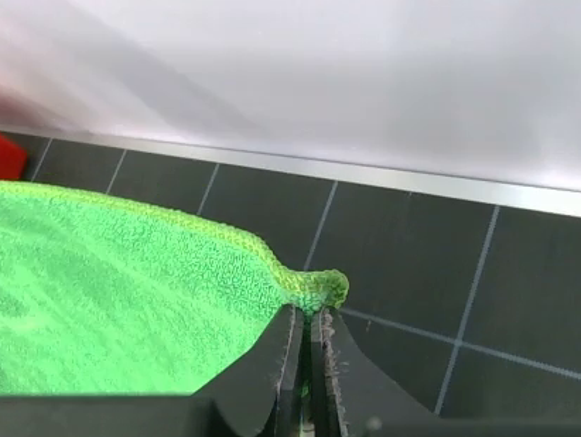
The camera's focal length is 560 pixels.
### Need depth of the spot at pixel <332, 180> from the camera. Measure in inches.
Looks like 15.0 inches.

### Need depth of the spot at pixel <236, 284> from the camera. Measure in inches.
Looks like 6.5 inches.

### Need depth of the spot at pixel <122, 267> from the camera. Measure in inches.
Looks like 7.7 inches.

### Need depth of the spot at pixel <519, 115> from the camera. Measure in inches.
Looks like 10.4 inches.

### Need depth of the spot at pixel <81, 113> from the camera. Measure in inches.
Looks like 19.2 inches.

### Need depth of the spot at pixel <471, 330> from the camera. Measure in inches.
Looks like 11.9 inches.

